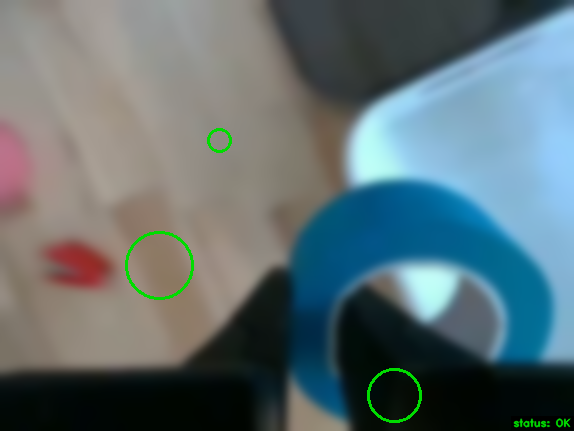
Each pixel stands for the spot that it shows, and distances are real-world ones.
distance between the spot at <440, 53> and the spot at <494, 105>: 42 mm.
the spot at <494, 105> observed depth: 218 mm.
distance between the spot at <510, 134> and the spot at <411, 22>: 85 mm.
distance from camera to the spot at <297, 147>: 232 mm.
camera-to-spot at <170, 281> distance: 245 mm.
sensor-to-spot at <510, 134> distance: 220 mm.
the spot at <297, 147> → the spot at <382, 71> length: 65 mm.
